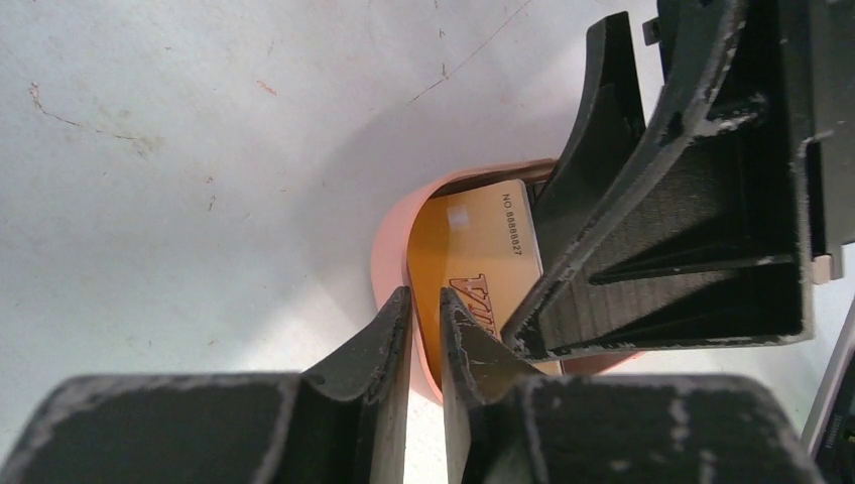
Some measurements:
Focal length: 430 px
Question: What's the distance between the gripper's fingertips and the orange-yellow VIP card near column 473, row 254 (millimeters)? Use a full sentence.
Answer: The separation between the fingertips and the orange-yellow VIP card near column 473, row 254 measures 39 millimeters.

